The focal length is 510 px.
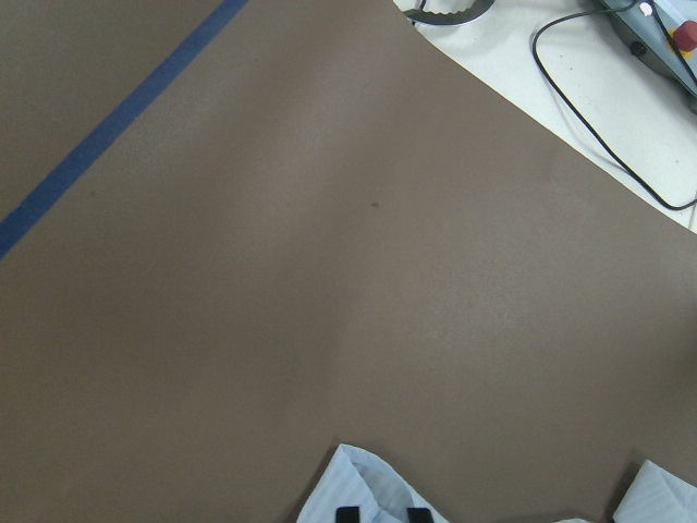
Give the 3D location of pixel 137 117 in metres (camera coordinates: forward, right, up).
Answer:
(0.234, -0.097, 0.068)

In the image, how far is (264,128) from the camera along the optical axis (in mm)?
254

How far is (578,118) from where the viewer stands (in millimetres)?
487

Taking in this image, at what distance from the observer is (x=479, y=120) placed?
11.91 inches

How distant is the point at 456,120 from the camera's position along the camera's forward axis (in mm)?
297

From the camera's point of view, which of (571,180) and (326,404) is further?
(571,180)

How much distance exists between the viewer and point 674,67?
20.44 inches

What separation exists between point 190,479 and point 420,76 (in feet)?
0.795

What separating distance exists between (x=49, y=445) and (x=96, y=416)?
0.058ft

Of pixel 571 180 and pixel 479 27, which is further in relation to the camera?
pixel 479 27

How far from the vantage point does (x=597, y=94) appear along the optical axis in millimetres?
507

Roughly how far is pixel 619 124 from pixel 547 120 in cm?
8.9

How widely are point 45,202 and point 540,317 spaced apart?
0.244m

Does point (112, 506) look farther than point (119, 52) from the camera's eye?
No

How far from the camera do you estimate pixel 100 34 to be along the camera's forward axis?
0.789 feet

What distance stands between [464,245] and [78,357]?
0.619 feet

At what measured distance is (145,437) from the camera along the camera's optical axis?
19.5 centimetres

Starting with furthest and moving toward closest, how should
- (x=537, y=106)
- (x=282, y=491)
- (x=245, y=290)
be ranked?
(x=537, y=106)
(x=245, y=290)
(x=282, y=491)

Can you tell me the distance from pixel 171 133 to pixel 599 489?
27.2cm

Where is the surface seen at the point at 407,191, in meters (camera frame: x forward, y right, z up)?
(0.270, 0.031, 0.039)

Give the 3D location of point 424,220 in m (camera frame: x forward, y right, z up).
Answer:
(0.268, 0.040, 0.023)

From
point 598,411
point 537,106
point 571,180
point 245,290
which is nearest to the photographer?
point 245,290

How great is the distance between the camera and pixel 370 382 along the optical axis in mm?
231
